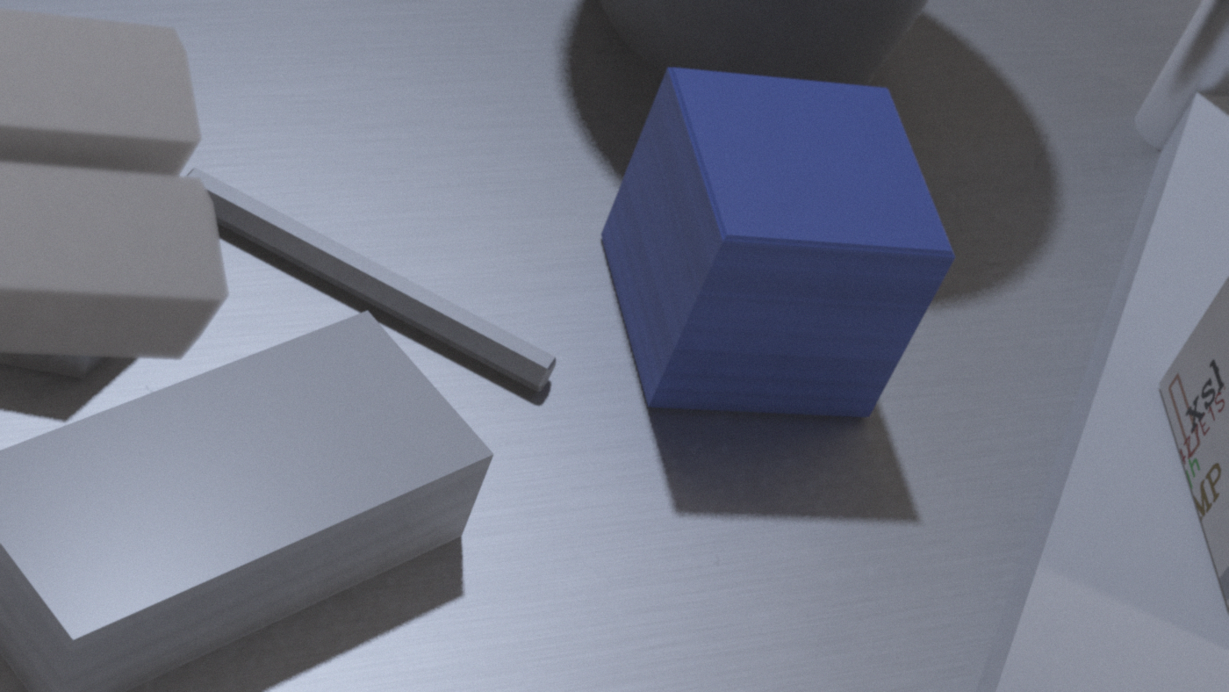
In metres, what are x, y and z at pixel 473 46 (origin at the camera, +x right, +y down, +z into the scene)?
(-0.027, -0.058, 0.496)

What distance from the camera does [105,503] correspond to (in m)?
0.37

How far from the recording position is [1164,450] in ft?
1.46

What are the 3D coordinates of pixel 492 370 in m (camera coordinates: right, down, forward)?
(-0.021, 0.004, 0.436)

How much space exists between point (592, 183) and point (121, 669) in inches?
6.03

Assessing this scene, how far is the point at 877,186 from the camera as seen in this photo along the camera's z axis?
433mm

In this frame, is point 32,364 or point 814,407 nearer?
point 32,364

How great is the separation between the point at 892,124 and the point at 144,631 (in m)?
0.17

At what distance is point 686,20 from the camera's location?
0.49 m

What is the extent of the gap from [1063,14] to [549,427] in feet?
0.64

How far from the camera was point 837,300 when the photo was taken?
42.9cm

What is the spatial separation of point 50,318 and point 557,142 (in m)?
0.28

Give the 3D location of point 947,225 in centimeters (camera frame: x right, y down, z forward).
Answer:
(6.6, -2.4, 50.1)

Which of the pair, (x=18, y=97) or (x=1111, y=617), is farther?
(x=1111, y=617)

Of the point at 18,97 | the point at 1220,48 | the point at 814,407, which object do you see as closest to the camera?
the point at 18,97

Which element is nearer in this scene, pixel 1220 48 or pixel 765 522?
pixel 765 522

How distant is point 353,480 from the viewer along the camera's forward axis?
0.38 m

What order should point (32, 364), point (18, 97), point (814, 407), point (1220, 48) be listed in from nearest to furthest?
point (18, 97)
point (32, 364)
point (814, 407)
point (1220, 48)

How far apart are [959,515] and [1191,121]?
120 millimetres

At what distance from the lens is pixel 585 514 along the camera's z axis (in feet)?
1.38

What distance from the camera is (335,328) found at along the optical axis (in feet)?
1.32

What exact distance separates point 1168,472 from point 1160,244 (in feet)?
0.20

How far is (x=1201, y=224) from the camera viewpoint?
0.50m
